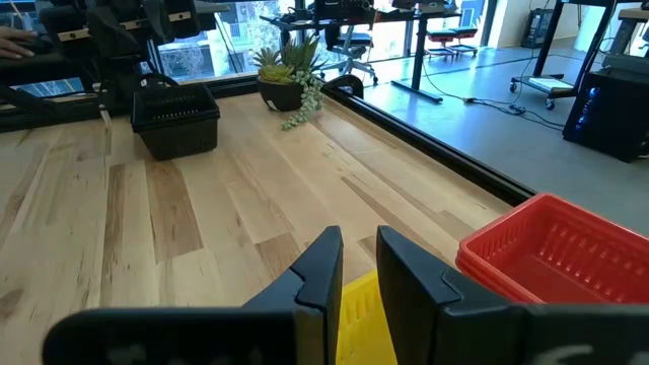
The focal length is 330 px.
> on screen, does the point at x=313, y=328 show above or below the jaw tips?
below
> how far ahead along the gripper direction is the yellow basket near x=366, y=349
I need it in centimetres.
roughly 7.7cm
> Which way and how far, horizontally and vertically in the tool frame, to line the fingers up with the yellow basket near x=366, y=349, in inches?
0.6in to the right, 5.2in down
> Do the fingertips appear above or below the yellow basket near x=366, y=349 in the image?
above
